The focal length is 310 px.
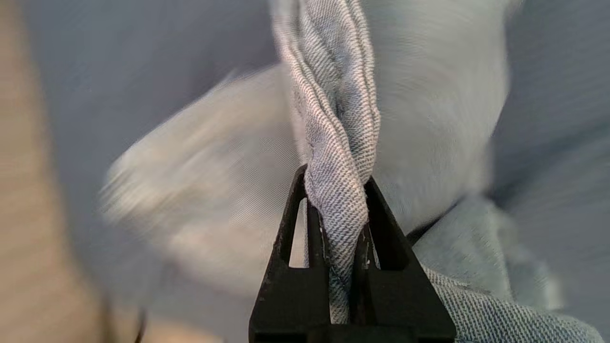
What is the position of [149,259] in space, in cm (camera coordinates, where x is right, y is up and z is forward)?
(-19.3, -10.6, 37.7)

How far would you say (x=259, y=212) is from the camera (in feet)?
0.861

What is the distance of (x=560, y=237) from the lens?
242 millimetres

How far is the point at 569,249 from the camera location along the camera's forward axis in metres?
0.244

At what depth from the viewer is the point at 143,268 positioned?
38.7 centimetres

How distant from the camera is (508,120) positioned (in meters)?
0.222

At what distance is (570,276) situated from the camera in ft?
0.825

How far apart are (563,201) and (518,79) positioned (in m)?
0.100

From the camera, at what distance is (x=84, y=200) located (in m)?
0.416

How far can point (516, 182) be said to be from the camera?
0.235 meters

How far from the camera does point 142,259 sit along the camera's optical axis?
0.383 m

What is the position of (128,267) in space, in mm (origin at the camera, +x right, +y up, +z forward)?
(-232, -124, 399)

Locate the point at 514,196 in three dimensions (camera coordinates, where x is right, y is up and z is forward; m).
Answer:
(0.162, -0.018, 0.239)
